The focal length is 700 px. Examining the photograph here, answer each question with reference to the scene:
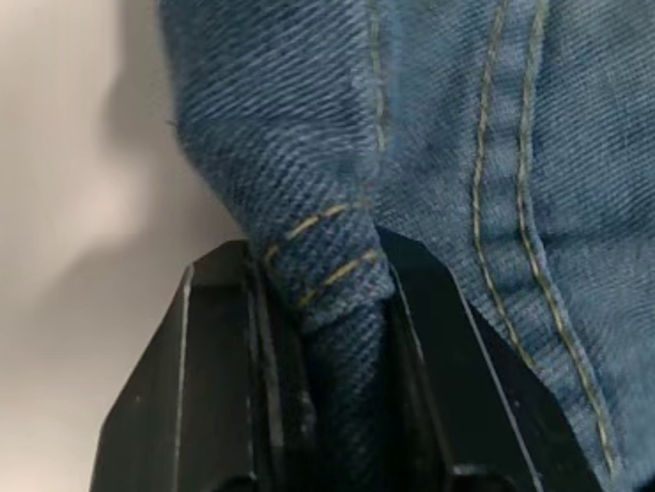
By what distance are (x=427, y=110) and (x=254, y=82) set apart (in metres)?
0.034

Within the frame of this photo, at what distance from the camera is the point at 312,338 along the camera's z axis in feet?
0.233

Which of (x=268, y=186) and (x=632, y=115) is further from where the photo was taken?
(x=632, y=115)

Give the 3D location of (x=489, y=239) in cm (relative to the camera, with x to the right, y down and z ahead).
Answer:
(2.3, -0.1, 10.4)

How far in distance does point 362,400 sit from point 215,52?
0.042 metres

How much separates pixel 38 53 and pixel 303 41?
0.041 m

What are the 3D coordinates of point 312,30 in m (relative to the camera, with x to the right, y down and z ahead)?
(-0.002, -0.025, 0.078)

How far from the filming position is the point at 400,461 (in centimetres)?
6.8

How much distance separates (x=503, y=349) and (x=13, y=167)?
2.72 inches

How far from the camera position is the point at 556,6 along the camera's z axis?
11.1 cm

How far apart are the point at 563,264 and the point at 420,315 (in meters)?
0.046

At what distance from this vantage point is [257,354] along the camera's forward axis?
0.067 m

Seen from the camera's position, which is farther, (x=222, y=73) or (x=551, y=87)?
(x=551, y=87)

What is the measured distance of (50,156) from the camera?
0.311ft

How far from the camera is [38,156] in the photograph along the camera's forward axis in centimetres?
9.4

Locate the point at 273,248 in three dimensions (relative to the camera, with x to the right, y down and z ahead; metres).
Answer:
(-0.006, 0.000, 0.074)

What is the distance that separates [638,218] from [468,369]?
0.209ft

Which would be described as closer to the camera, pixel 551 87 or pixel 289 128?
pixel 289 128

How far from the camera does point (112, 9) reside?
95mm

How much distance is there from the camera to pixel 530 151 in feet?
0.352

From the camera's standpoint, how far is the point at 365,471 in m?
0.068
